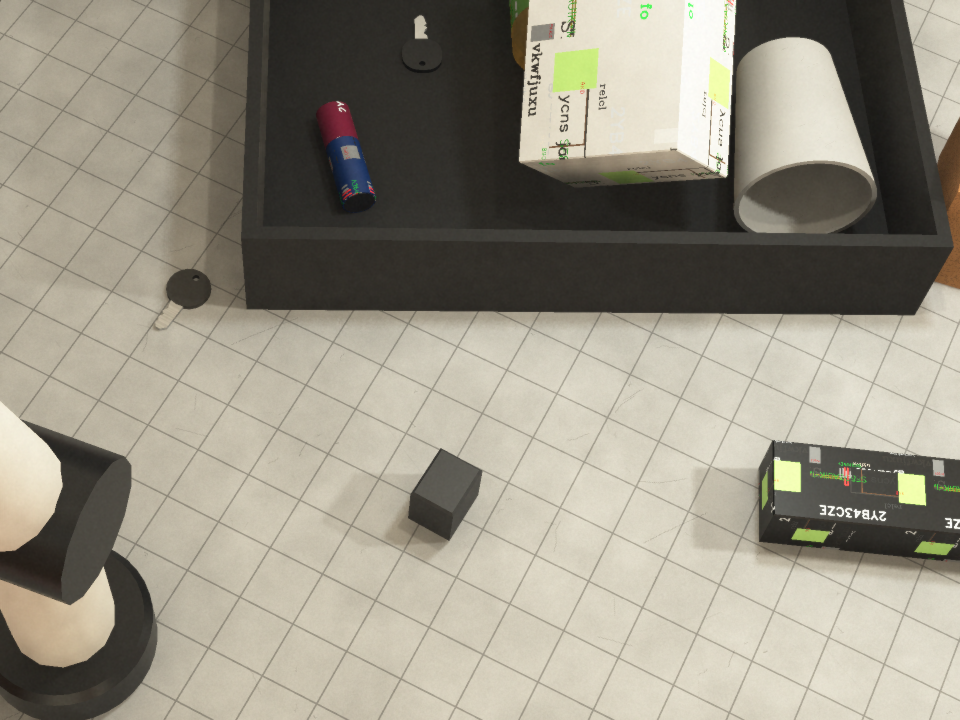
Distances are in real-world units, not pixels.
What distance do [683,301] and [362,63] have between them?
0.262 m

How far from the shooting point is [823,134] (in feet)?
3.247

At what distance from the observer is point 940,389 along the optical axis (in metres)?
1.010

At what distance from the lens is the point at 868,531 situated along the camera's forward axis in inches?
36.54

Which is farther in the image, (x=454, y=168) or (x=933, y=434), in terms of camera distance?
(x=454, y=168)

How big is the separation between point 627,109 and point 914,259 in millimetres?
189

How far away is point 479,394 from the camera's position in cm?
98.4

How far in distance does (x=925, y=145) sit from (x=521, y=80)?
0.258 meters

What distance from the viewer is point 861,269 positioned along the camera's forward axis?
986 millimetres

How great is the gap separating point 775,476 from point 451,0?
0.399 meters

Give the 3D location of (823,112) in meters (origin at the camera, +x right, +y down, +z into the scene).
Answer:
(0.201, -0.145, 1.001)

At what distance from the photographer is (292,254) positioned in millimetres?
951

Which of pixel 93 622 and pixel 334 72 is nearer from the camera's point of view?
pixel 93 622

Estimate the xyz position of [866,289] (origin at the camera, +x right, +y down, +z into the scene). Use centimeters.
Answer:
(22.7, -4.1, 100.6)

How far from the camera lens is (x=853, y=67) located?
1122 millimetres

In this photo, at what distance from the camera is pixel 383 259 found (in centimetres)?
95.9

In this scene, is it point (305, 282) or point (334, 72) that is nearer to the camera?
point (305, 282)
